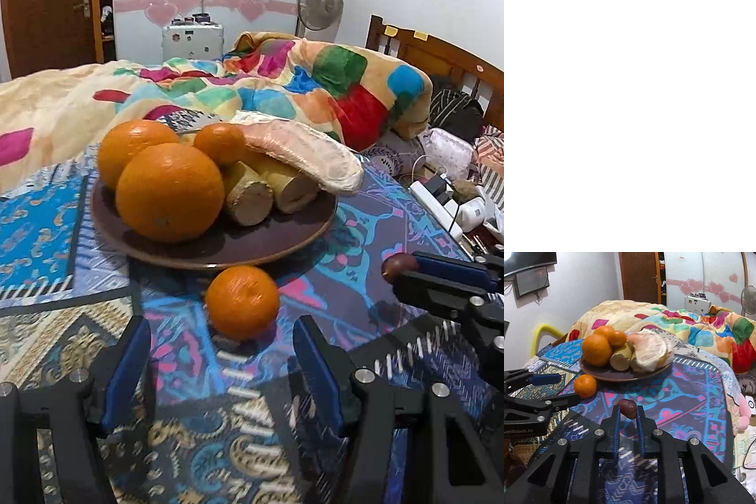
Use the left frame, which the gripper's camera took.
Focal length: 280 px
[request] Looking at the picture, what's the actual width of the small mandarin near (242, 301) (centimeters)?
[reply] around 3.7 cm
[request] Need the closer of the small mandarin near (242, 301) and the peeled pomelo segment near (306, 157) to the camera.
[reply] the small mandarin
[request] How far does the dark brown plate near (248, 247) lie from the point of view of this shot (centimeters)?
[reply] around 17.3 cm
